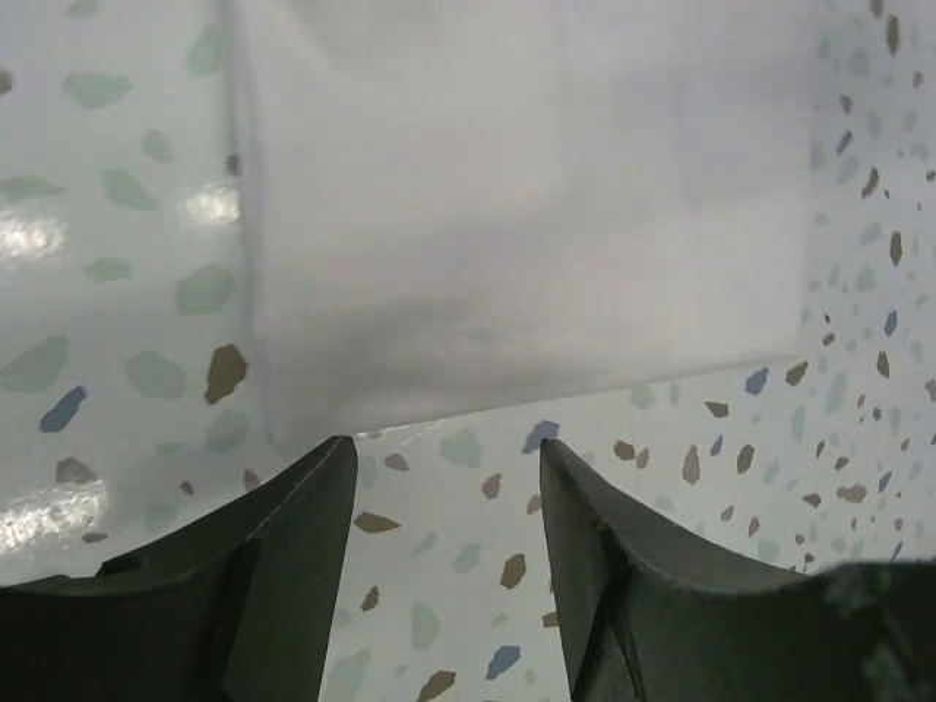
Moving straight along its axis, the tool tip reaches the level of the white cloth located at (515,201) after 11.6 centimetres.
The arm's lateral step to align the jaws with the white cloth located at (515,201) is 2.4 centimetres to the right.
